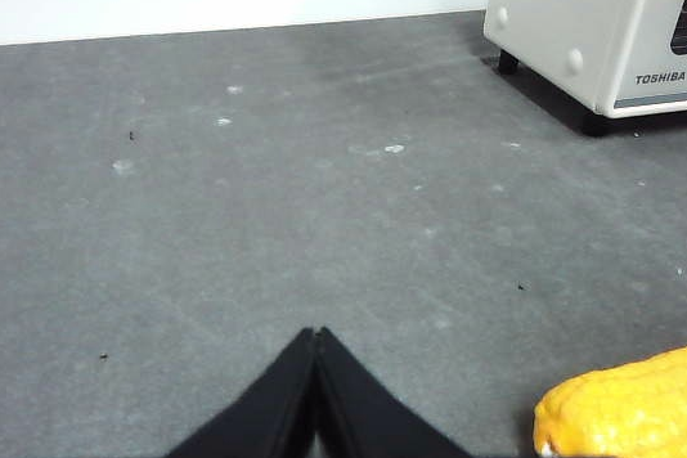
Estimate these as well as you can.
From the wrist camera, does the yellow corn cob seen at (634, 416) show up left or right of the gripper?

right

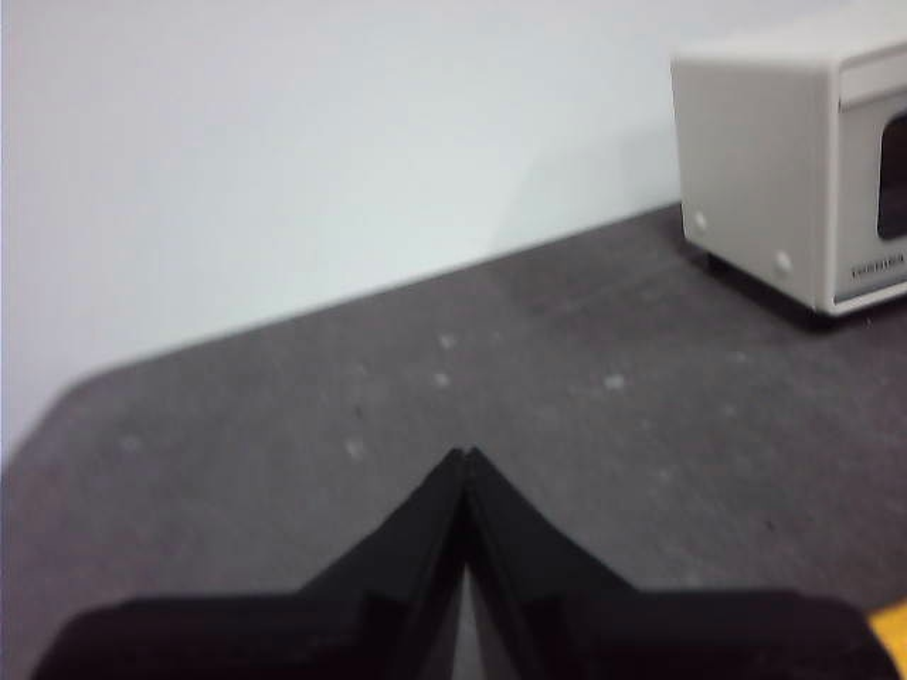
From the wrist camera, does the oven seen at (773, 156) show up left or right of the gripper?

right

